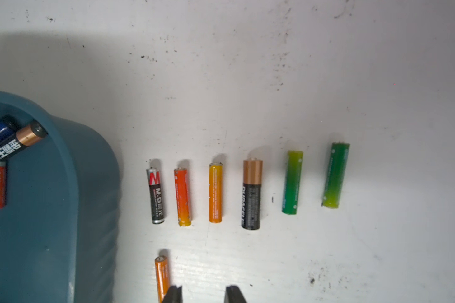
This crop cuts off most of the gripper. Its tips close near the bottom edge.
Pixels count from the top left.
(1) Looking through the gripper camera, what's the vertical distance between the gripper's aim line and the green battery at (x=296, y=155)? Roughly is fine. Reply in plain English.
Solution: A correction of 4 centimeters up.
(2) how much further does the gripper need to advance to be level with the orange battery at (x=182, y=190)
Roughly is fine. Reply in plain English.
Solution: Estimated 8 centimeters.
(3) If we only count the gripper's forward direction, how far is the dark teal storage box at (x=5, y=276) from the fingertips? Roughly is fine. Reply in plain English.
Solution: The dark teal storage box at (x=5, y=276): 8 centimeters.
(4) Gripper needs to go left or right to reach the copper-ended battery at (x=161, y=261)? Reply in plain English.
Solution: Left, judging by the image.
